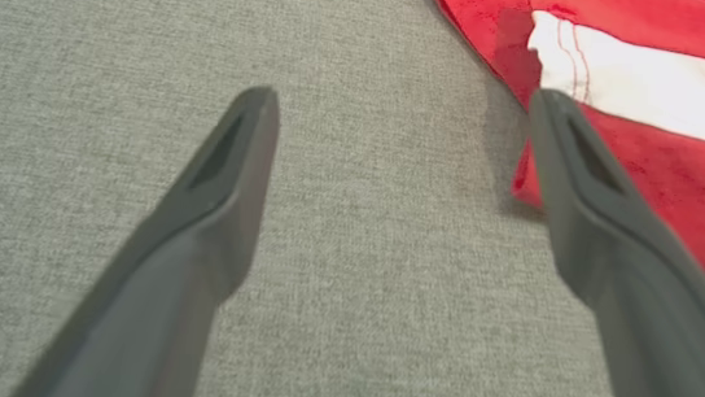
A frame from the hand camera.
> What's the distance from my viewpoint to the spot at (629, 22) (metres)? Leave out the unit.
0.203
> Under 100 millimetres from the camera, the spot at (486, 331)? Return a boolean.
false
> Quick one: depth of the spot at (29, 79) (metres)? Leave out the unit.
0.188
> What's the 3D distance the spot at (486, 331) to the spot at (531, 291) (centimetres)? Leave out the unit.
2.1
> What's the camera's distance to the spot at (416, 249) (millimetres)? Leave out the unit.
190
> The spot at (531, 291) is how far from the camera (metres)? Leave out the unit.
0.193
